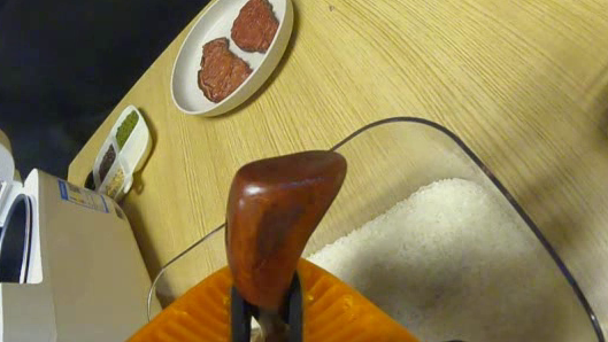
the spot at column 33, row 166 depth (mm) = 813
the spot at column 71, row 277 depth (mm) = 261
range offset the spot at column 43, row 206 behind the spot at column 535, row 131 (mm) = 105
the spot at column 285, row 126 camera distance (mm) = 339
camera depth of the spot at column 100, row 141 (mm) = 657
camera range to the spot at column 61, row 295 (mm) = 236
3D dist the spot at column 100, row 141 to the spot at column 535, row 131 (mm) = 720
